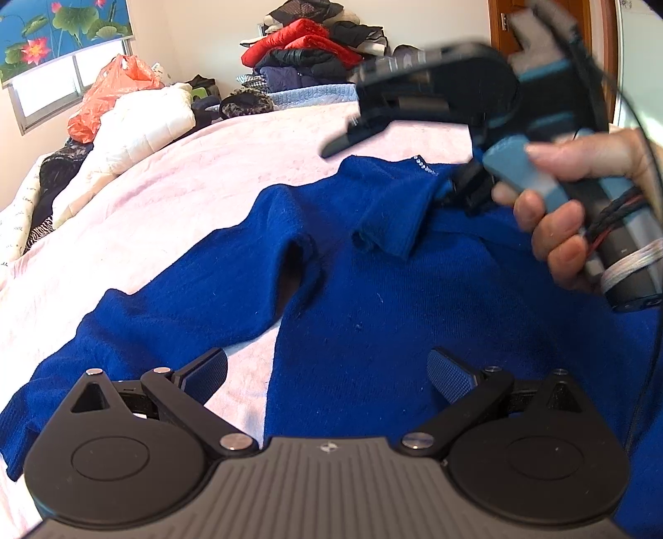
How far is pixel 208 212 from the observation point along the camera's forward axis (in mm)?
342

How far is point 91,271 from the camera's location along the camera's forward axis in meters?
0.292

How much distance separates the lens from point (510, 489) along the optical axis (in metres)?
0.039

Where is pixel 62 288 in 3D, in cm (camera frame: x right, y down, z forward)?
(-32.7, 1.6, 27.7)

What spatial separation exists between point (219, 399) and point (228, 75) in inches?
111.29

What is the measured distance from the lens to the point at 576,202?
117 millimetres

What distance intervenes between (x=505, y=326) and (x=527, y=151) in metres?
0.107

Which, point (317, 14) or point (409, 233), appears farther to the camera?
point (317, 14)

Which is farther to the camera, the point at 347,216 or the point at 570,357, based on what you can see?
the point at 347,216

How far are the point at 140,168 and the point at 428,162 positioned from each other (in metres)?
0.573

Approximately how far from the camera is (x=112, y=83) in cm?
74.6

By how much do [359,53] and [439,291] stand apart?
6.398ft

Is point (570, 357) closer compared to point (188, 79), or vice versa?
point (570, 357)

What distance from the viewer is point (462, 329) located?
178mm

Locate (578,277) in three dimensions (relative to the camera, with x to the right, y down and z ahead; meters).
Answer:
(0.136, 0.001, 0.128)

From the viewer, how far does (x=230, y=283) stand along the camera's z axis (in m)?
0.240

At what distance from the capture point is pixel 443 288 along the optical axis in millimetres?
204

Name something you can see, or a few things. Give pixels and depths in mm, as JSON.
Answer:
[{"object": "pink bed cover", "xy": [207, 166], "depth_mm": 459}, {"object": "blue sweater", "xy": [373, 299], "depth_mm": 208}, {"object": "turned-in sleeve", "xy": [385, 216], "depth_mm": 244}]
